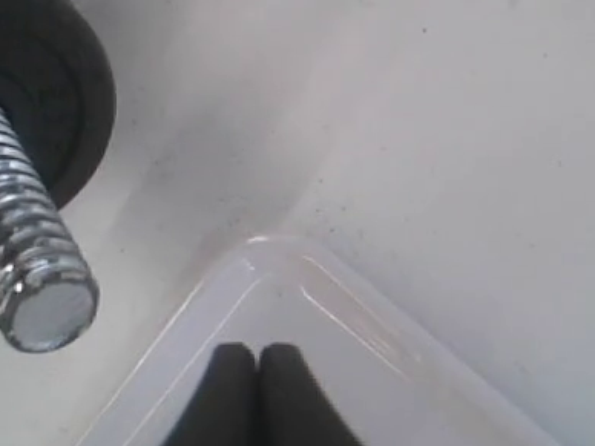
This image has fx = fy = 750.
Which sits closer to the camera, pixel (581,213) or pixel (187,0), in this frame? Return JSON.
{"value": "pixel (581,213)"}

Tell me how far it is between pixel (420,26) and pixel (187,0). Answer in cm. Roughly is fine. Return JSON.
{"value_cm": 9}

How far is pixel (290,114) from where the picture was taken, in cm? Roughly is fine. Return JSON.
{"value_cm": 27}

Find the distance between pixel (420,26) and the camera. Answer in cm. Roughly is fine. Return JSON.
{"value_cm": 26}

